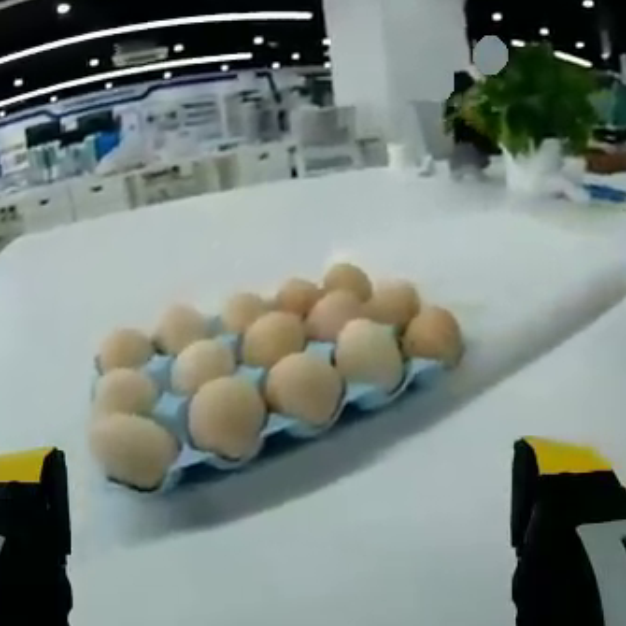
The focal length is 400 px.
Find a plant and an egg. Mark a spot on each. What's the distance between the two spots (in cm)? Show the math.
Plant: at (535, 101), depth ≈ 61.6 cm
Egg: at (227, 413), depth ≈ 18.3 cm
Gap across the image ≈ 65.6 cm
Depth gap = 61.6 - 18.3 = 43.3 cm
Distance = √(gap across the image² + depth gap²) = √(65.6² + 43.3²) = 78.6 cm
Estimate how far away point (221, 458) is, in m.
0.18
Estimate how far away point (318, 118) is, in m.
3.14
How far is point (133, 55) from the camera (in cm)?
515.5
